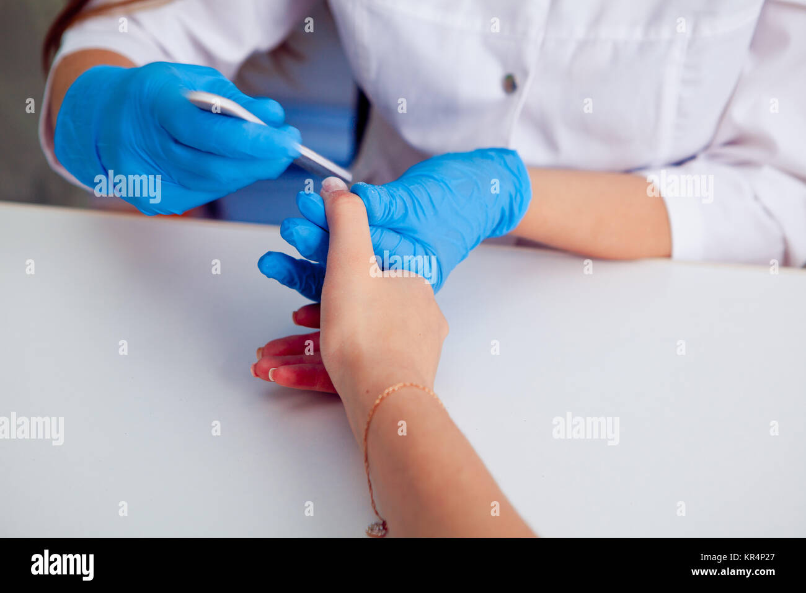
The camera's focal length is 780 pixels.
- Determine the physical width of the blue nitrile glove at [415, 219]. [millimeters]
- 78 mm
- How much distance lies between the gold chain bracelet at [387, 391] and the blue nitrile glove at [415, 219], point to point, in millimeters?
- 143 mm
